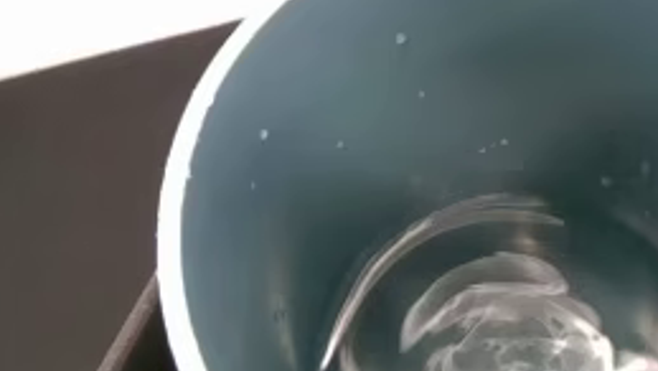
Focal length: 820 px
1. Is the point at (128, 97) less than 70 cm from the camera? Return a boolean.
True
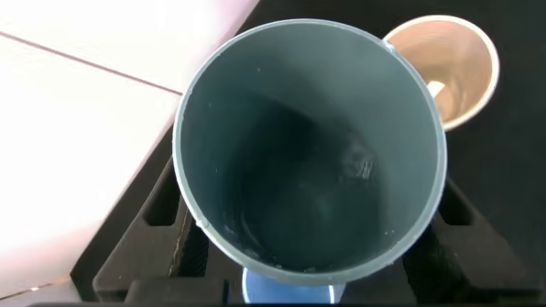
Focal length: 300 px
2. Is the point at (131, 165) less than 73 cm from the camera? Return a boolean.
True
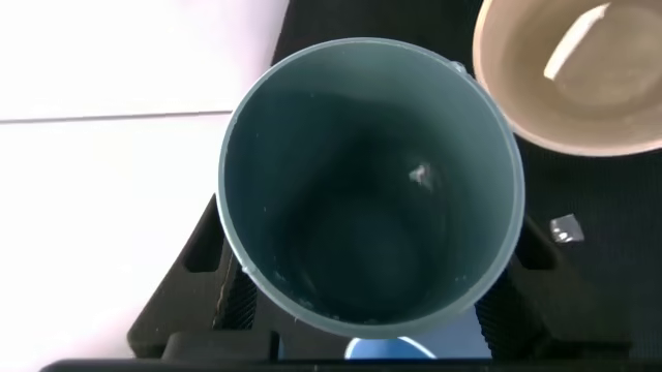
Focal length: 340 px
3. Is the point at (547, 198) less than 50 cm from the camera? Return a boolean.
True
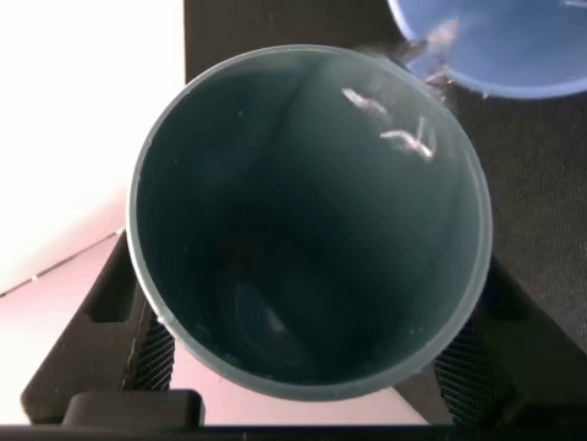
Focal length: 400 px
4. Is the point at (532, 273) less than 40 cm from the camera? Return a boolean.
True
